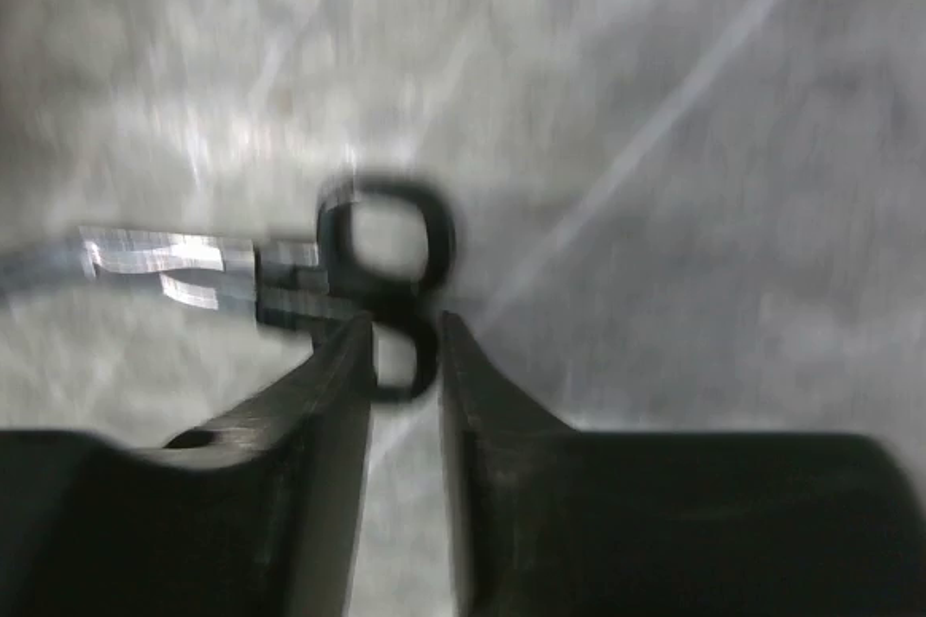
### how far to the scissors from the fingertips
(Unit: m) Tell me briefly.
Straight-line range from the fingertips to the scissors: 0.029 meters.

